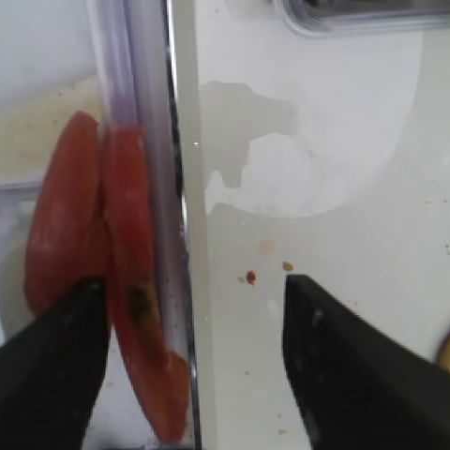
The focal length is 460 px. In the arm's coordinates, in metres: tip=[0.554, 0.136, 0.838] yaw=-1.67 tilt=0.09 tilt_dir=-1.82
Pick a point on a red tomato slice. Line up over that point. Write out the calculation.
Red tomato slice: pixel (67, 244)
Where the gripper would land: (181, 221)
Offset right in the image: about -0.032 m
Offset up in the image: about 0.018 m (as if seen from straight overhead; perspective puts the point's pixel below the landing spot)
Image right, in the arm's axes = (cos(yaw), sin(yaw)) = (cos(-1.67), sin(-1.67)) = (-0.099, -0.995)
Image up, in the arm's axes = (-sin(yaw), cos(yaw)) = (0.995, -0.099)
Move = offset right * image right + offset up * image up = -0.032 * (-0.099, -0.995) + 0.018 * (0.995, -0.099) = (0.021, 0.030) m
New position = tip + move = (0.554, 0.136) + (0.021, 0.030) = (0.575, 0.166) m
Distance to move = sqrt(0.021^2 + 0.030^2) = 0.037 m
Lined up already (within 0.02 m)? 0.037 >= 0.02, so no
